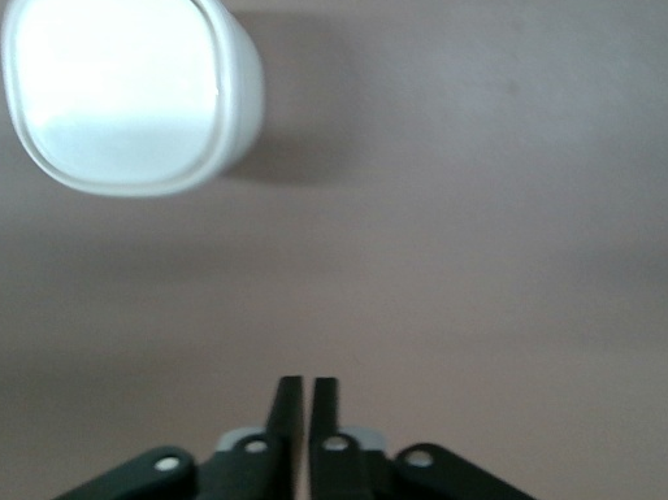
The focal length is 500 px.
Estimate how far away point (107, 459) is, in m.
0.47
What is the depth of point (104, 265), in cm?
43.7
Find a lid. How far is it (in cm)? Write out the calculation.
Location: (109, 40)
Opposite edges: (6, 86), (218, 70)
Size in the image = √((218 - 6)² + (86 - 70)²) = 213 px
Actual size ≈ 12.2 cm
Distance = focal length · actual size / size in the image = 500 · 12.2 / 213 = 28.6 cm
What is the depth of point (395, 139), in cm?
41.0
